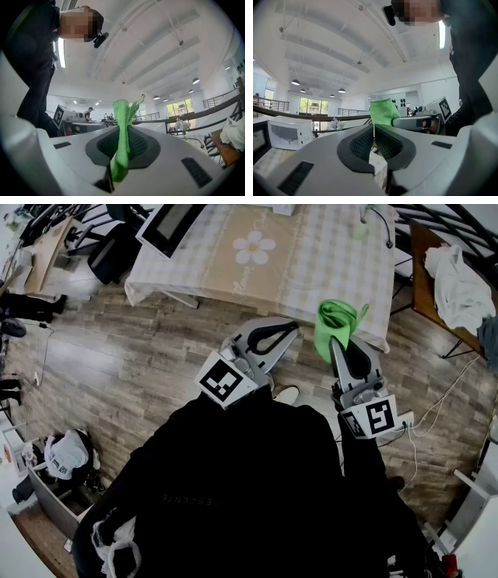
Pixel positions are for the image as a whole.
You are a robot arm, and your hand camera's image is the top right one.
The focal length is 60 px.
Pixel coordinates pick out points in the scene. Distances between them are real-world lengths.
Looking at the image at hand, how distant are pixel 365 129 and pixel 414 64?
3.56 meters

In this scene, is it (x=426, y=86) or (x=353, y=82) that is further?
(x=353, y=82)

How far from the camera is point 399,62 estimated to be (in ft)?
10.18

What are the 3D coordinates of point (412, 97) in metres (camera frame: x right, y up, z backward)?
(2.771, 0.039, -4.538)

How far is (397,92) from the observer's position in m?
4.89

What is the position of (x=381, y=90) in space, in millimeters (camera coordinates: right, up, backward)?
(350, 424, -3743)

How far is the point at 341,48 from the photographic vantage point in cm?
229.7

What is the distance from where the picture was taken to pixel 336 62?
3061 mm

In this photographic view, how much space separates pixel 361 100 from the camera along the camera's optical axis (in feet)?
16.32

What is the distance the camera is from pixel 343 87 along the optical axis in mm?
5830

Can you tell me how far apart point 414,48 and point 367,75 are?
3.24m

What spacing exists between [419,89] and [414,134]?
15.665 feet

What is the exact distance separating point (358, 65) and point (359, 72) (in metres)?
0.72

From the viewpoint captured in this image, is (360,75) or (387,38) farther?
(360,75)

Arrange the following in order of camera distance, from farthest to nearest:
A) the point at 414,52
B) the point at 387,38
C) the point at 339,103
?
the point at 339,103
the point at 414,52
the point at 387,38

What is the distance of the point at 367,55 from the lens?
272.2 centimetres

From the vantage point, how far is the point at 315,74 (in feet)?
11.45
